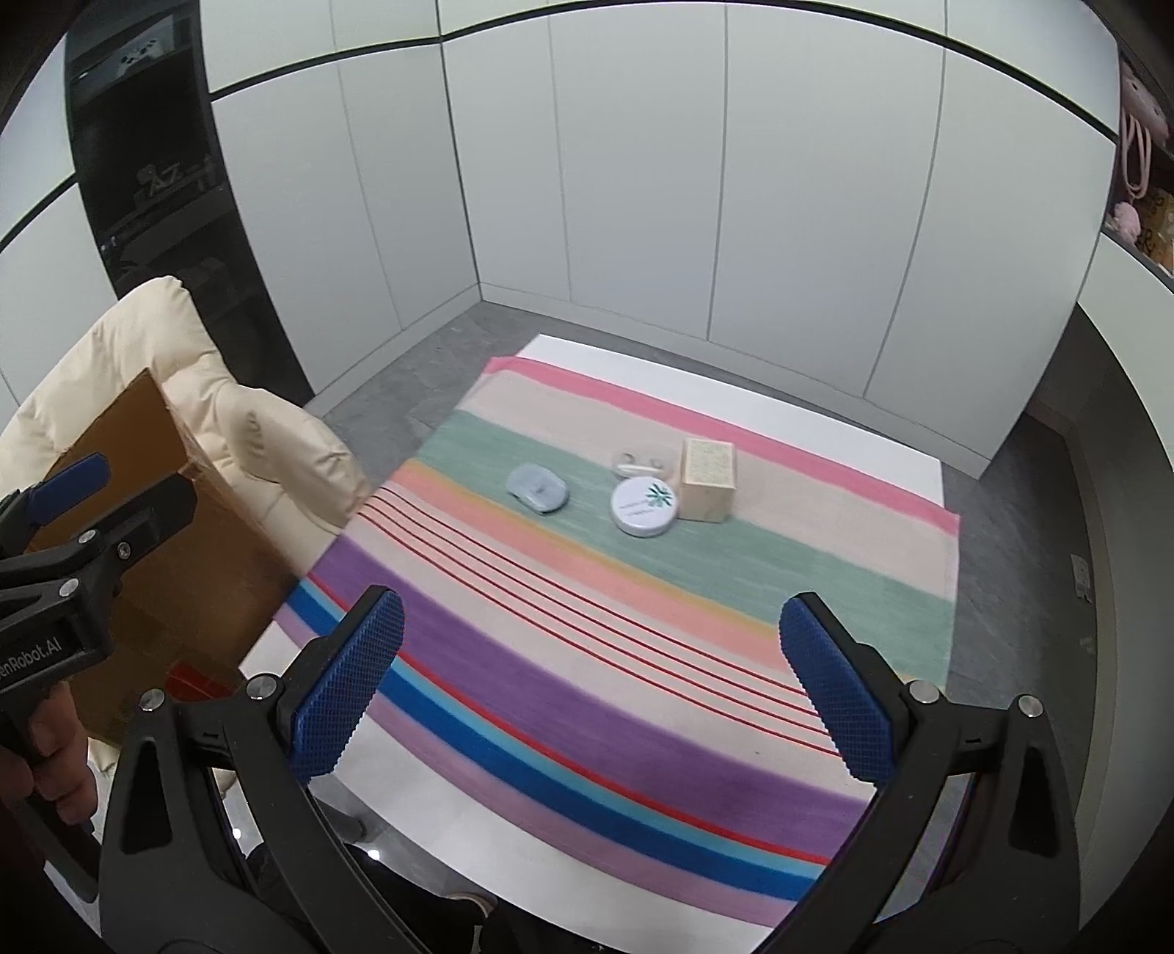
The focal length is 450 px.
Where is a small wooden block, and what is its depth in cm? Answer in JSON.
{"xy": [706, 461], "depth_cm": 36.0}
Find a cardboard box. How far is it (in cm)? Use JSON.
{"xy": [221, 601], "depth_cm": 27.7}
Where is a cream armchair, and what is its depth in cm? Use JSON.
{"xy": [291, 472], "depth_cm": 41.7}
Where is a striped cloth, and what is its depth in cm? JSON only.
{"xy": [601, 684], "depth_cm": 29.2}
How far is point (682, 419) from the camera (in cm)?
46.6
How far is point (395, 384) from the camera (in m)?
1.301
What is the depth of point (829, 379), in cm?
106.2
